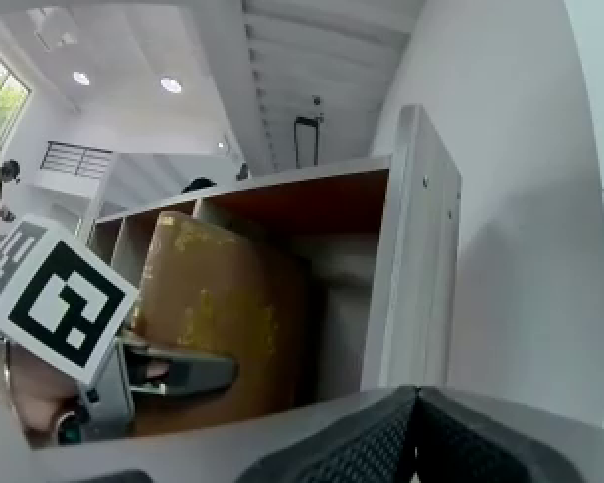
- the spot at pixel (x=370, y=54) depth (centimeters): 190.0
- point-to-point distance the spot at pixel (x=467, y=52)–the book at pixel (x=217, y=311) (centimeters): 60.7
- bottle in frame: False
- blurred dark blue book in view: False
